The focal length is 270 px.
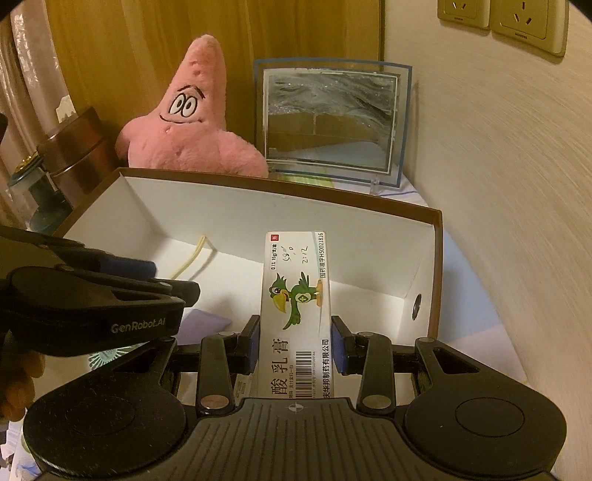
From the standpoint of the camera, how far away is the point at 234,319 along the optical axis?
0.874 feet

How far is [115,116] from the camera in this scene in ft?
1.07

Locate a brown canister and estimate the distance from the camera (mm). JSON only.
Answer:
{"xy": [74, 155], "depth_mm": 273}

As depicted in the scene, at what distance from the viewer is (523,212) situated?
187mm

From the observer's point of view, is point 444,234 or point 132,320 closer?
point 132,320

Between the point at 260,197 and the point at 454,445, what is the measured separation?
215 mm

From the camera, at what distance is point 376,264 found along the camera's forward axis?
0.777 ft

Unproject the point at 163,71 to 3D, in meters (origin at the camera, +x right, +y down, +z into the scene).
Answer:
(-0.190, -0.270, 0.303)

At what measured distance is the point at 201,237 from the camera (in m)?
0.31

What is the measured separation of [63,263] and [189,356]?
0.287 feet

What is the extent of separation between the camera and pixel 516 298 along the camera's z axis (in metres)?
0.21

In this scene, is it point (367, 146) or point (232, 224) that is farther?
point (367, 146)

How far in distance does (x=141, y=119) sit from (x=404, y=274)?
15.28 inches

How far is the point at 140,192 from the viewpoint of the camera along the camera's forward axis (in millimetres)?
290

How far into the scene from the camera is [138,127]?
0.31m

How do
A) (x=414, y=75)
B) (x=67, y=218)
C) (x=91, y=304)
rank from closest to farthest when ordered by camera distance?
(x=91, y=304) < (x=67, y=218) < (x=414, y=75)

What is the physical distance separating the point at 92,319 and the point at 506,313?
0.33 m

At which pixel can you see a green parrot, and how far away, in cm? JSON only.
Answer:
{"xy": [296, 296], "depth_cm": 13.8}

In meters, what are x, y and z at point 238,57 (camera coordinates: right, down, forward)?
(-0.080, -0.285, 0.317)
